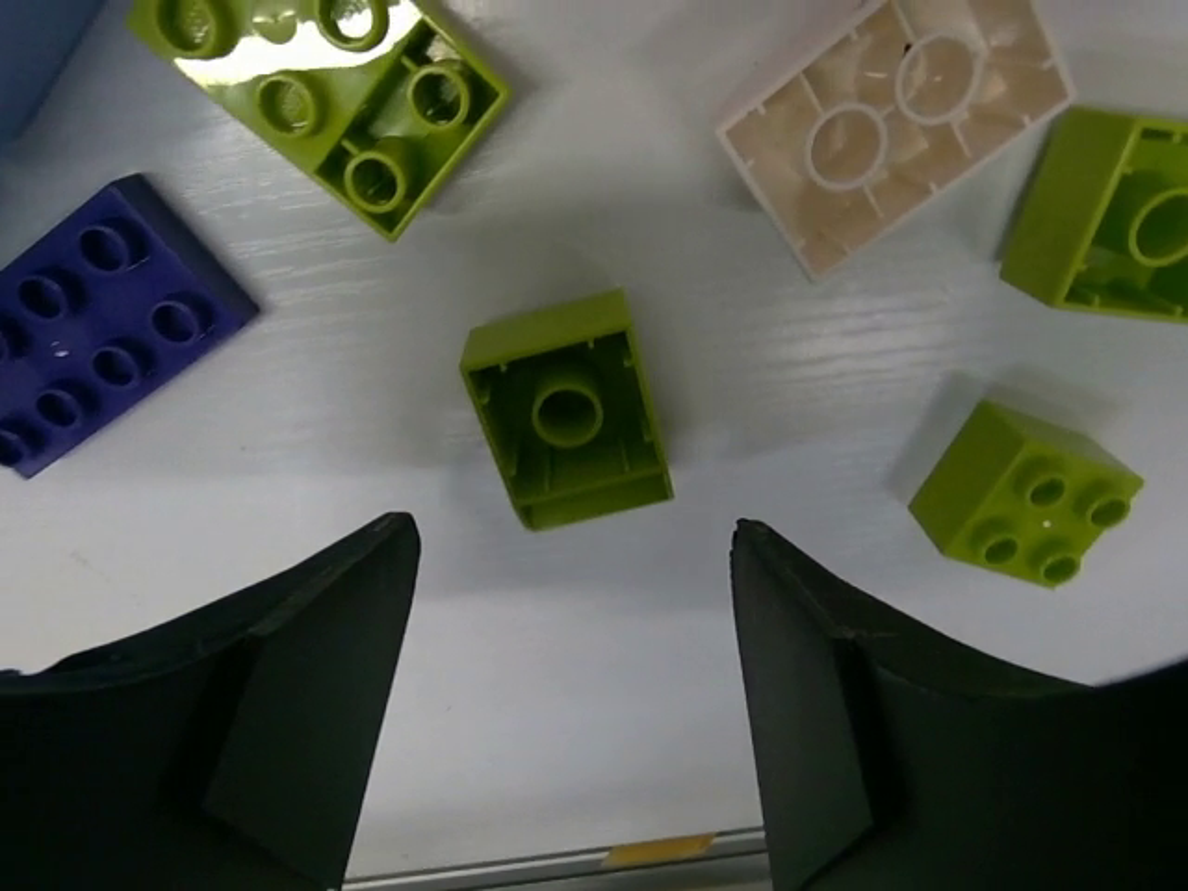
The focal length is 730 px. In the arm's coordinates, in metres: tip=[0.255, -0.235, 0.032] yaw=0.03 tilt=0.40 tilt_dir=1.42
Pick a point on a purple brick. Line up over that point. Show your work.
Purple brick: at (117, 301)
Going straight down, the gripper lands at: (564, 527)
Offset right in the picture ≈ -0.082 m
Offset up in the picture ≈ 0.046 m
Picture right, in the arm's axes = (cos(yaw), sin(yaw)) = (cos(0.03), sin(0.03)) = (1.000, 0.030)
Picture up, in the arm's axes = (-sin(yaw), cos(yaw)) = (-0.030, 1.000)
Move = offset right × picture right + offset up × picture up = -0.082 × (1.000, 0.030) + 0.046 × (-0.030, 1.000) = (-0.083, 0.044) m
Target = tip + move = (0.255, -0.235) + (-0.083, 0.044) = (0.172, -0.191) m
Length of the move = √((-0.083)² + 0.044²) = 0.094 m
Lined up already (within 0.02 m)? 0.094 ≥ 0.02, so no
